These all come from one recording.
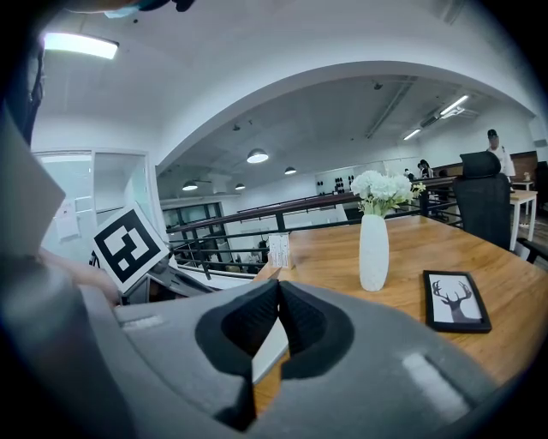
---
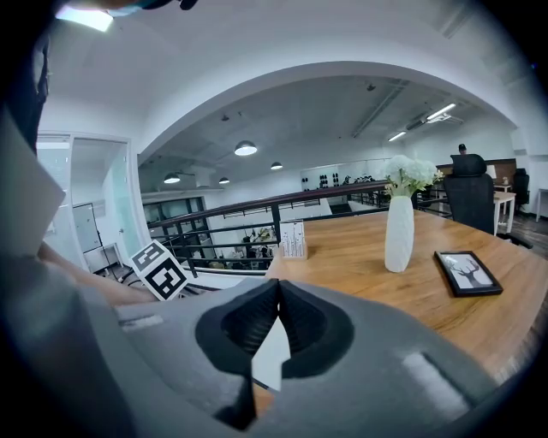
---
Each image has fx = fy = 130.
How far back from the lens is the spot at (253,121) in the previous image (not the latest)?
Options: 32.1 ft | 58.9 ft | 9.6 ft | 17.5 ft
9.6 ft
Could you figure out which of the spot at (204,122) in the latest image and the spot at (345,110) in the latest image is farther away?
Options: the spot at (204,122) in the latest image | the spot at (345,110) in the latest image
the spot at (345,110) in the latest image
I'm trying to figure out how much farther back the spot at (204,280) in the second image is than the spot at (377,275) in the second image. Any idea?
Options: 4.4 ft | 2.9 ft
4.4 ft
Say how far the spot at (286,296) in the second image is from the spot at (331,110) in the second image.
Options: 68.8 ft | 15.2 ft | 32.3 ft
15.2 ft
